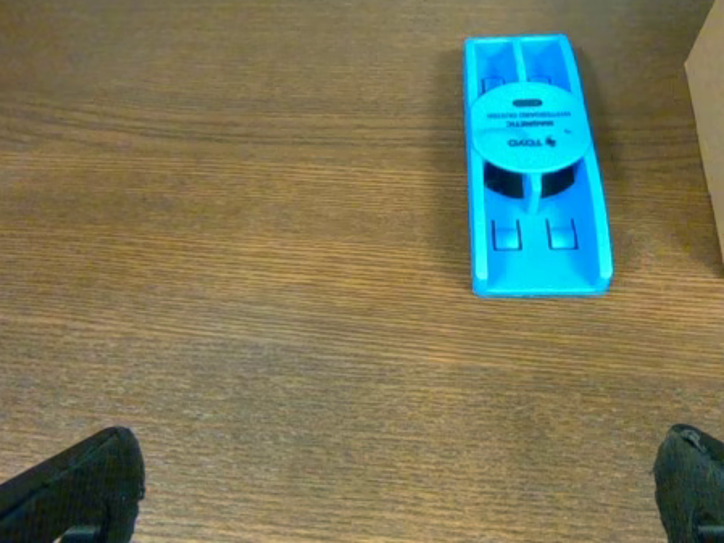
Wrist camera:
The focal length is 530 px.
the camera and pixel (503, 353) less than 20 in apart?
yes
distance from camera to pixel (640, 263), in inches? No need to be exact.
roughly 8 in
Which object, pixel (540, 284) or pixel (228, 45), has more distance to the camera?
pixel (228, 45)
Pixel (700, 274) or pixel (445, 18): which one is nearer the camera?
pixel (700, 274)
